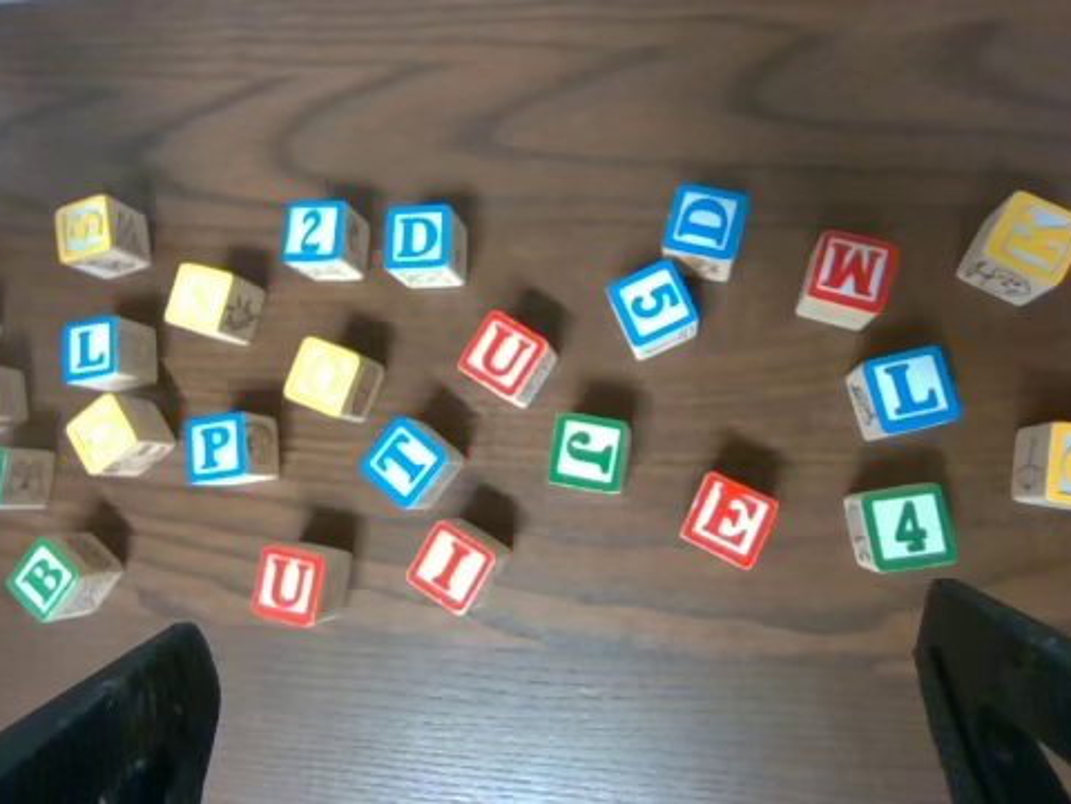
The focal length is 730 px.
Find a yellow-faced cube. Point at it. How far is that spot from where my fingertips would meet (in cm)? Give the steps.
Where the fingertips would meet: at (540, 664), depth ≈ 9.5 cm
Yellow-faced cube: at (215, 304), depth ≈ 34.4 cm
Ahead = object depth - fingertip depth = 34.4 - 9.5 = 24.9 cm
Right of the fingertips ≈ -15.5 cm
Down from the fingertips ≈ -8.0 cm
Distance = √(ahead² + right² + down²) = √(24.9² + (-15.5)² + (-8.0)²) = 30.4 cm
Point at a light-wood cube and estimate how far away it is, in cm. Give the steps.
Location: (119, 434)
Edge pixels: (98, 400), (142, 473)
Apparent span = √((142 - 98)² + (473 - 400)²) = 85 px
Physical span ≈ 4.2 cm
Distance from the camera = focal length × physical span / apparent span = 730 × 4.2 / 85 = 36.1 cm
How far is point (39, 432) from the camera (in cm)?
38.7
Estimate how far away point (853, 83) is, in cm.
33.4
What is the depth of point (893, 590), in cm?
30.0
